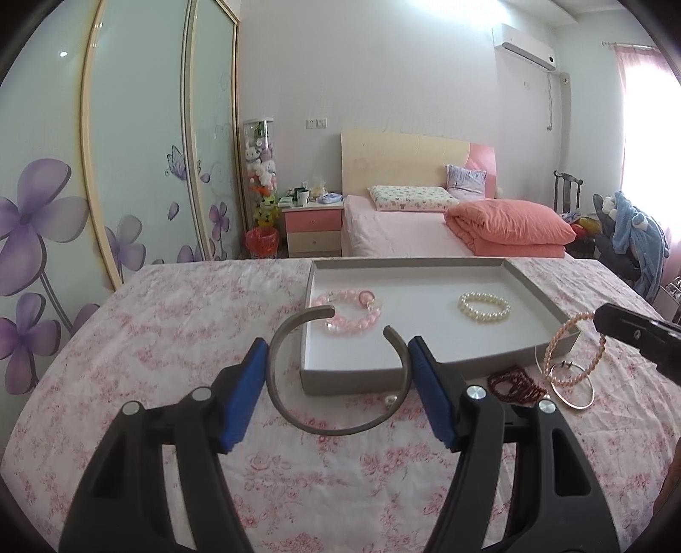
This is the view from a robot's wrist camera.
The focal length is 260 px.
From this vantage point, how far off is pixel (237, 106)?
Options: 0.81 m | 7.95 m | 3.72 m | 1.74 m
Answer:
1.74 m
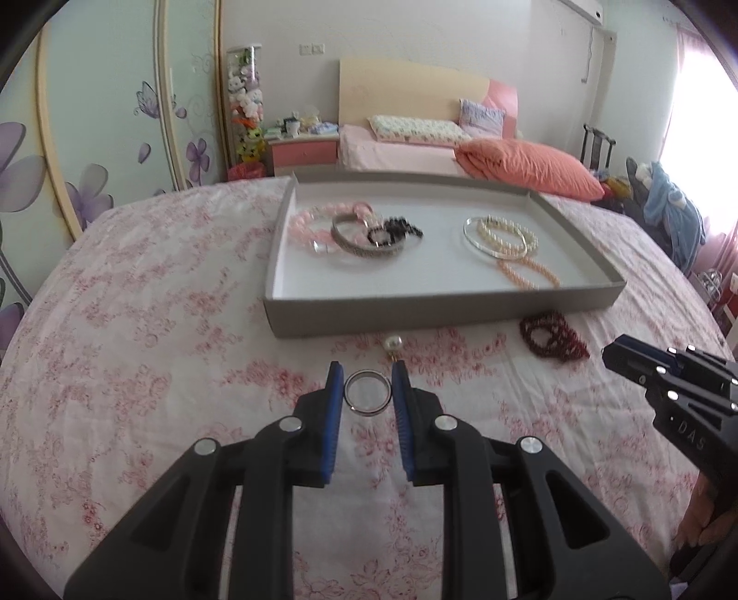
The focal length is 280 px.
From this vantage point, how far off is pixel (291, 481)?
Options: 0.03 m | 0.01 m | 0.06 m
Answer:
0.06 m
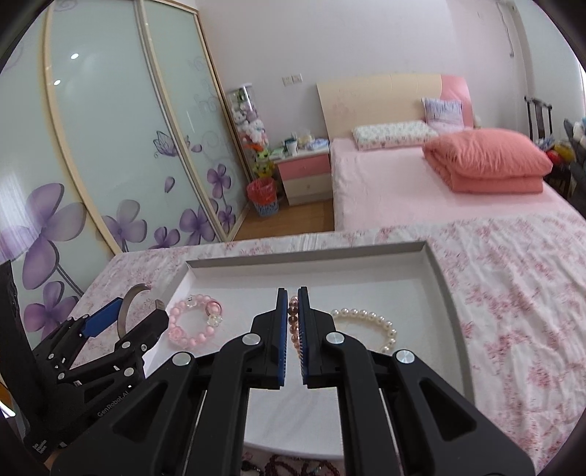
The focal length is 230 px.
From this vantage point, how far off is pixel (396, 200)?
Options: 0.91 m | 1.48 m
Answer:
0.91 m
